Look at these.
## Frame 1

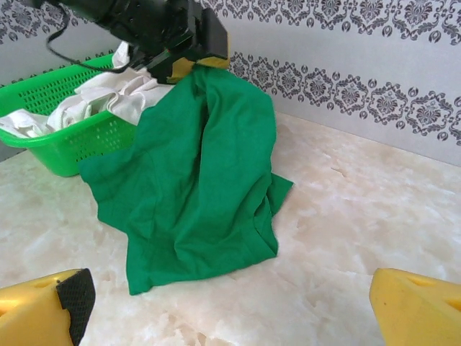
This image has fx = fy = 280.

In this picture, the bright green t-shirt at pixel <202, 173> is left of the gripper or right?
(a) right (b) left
(b) left
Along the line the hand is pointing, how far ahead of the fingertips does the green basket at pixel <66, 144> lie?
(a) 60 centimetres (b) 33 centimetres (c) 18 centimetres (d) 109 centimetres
(b) 33 centimetres
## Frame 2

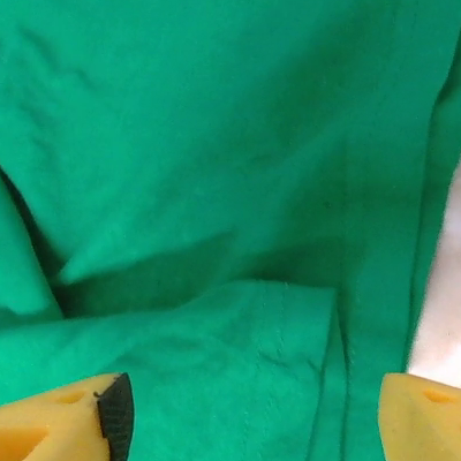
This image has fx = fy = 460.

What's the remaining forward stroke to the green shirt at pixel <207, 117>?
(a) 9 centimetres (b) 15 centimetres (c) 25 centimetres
(a) 9 centimetres
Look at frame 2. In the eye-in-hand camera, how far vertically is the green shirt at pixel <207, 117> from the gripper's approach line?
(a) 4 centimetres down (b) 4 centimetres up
(b) 4 centimetres up
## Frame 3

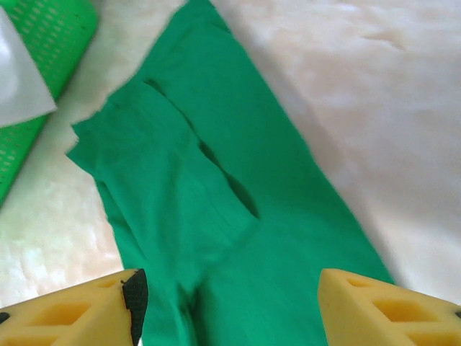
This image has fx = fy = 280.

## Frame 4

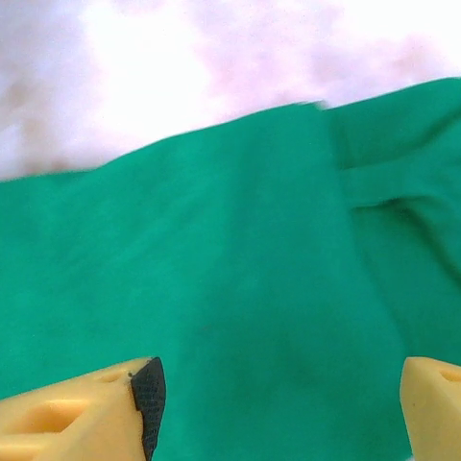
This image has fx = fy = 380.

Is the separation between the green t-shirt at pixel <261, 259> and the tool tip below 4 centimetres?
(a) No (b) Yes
(a) No
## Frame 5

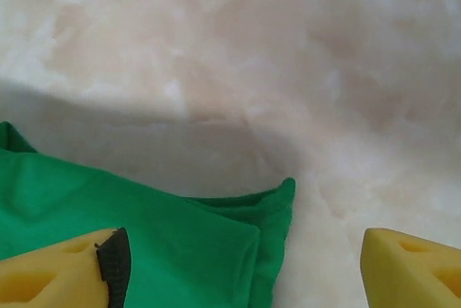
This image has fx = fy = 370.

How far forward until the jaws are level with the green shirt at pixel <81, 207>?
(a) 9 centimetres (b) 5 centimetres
(b) 5 centimetres
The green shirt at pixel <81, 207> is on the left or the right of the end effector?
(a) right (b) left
(b) left
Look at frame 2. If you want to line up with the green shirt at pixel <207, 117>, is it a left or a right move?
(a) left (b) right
(a) left
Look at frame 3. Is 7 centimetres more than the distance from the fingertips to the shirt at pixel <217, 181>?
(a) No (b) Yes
(a) No
